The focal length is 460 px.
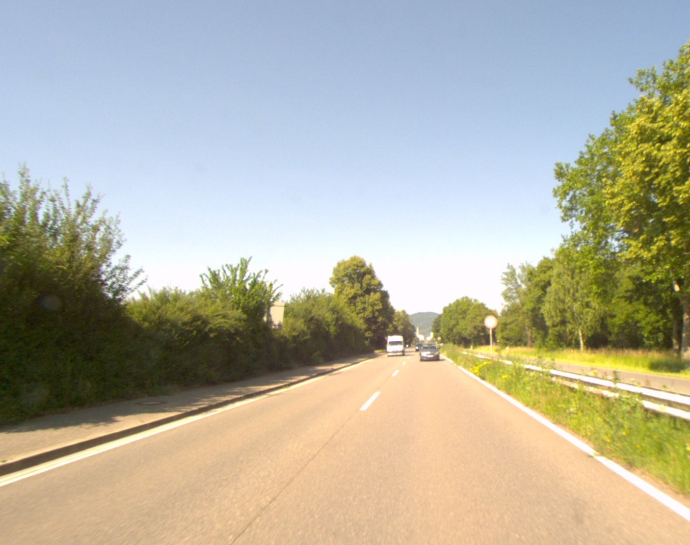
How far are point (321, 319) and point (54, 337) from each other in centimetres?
2482

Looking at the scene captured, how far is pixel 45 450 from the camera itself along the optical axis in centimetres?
808

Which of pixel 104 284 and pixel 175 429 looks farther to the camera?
pixel 104 284

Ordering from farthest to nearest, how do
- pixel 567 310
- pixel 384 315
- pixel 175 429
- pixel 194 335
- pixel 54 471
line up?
pixel 384 315 > pixel 567 310 > pixel 194 335 > pixel 175 429 > pixel 54 471

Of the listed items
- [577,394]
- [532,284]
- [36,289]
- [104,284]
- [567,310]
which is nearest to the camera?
[577,394]

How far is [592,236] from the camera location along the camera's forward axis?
105ft

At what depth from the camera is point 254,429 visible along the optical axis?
9.64 meters

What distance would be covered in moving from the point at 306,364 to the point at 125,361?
19.0 metres

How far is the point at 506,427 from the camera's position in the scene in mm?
8503

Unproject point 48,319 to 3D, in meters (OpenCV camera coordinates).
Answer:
(-6.55, 1.17, 11.80)

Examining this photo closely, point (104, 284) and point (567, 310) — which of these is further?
point (567, 310)

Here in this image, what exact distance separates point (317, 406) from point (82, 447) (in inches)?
229

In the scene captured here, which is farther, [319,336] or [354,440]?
[319,336]

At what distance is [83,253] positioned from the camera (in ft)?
41.7

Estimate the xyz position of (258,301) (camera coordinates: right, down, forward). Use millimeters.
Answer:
(-3737, 1422, 22339)

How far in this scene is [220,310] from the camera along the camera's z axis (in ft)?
64.8

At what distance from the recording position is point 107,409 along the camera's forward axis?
12.5 meters

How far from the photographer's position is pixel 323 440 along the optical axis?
26.2ft

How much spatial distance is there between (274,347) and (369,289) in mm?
53844

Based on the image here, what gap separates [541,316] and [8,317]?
52.5 m

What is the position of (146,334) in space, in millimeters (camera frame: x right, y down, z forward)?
(-5864, 2004, 15229)

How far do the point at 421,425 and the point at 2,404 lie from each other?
8277 millimetres

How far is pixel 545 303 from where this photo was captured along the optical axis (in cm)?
5188
